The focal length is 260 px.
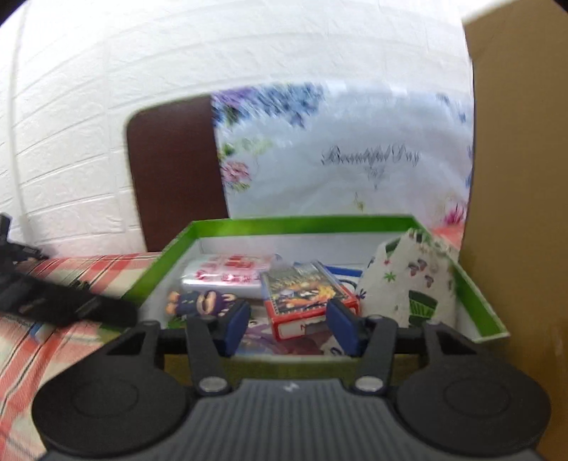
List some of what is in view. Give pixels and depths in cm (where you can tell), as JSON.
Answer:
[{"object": "brown cardboard sheet", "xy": [522, 177]}, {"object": "white cloth pouch", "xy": [408, 279], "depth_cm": 16.9}]

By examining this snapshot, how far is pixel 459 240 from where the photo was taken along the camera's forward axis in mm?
372

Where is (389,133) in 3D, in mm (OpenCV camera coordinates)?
(158, -179, 377)

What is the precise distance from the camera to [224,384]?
57 millimetres

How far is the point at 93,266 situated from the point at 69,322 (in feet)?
1.352

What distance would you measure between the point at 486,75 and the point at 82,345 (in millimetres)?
442

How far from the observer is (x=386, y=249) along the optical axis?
195 millimetres

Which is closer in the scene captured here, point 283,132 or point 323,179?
point 283,132

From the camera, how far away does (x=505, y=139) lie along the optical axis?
121 mm

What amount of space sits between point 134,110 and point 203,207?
0.218 metres

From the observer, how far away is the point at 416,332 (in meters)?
0.086

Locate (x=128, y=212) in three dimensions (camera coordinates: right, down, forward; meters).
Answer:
(-0.300, -0.061, 0.421)

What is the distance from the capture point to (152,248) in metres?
0.433

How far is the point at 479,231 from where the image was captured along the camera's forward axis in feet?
0.557

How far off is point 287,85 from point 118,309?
0.372 metres

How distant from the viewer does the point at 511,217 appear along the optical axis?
0.419 ft

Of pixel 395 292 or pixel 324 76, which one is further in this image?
pixel 324 76

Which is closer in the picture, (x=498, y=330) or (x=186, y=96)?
(x=498, y=330)
